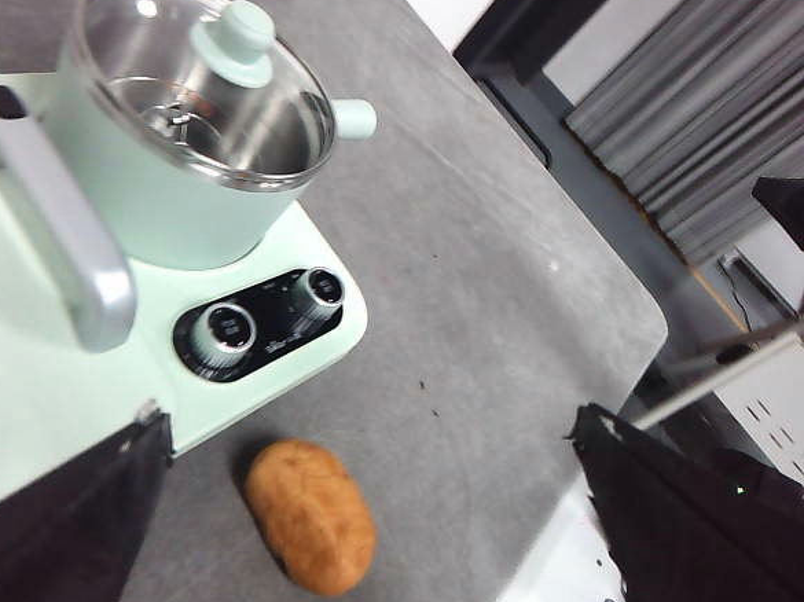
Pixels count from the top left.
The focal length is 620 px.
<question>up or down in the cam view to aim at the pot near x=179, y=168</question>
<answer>up</answer>
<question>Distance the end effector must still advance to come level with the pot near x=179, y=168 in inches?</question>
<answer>8 inches</answer>
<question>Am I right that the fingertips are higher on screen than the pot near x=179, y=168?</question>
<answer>no</answer>
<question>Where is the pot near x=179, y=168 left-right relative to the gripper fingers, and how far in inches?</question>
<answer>left by 4 inches</answer>
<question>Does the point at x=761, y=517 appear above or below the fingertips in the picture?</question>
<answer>below</answer>
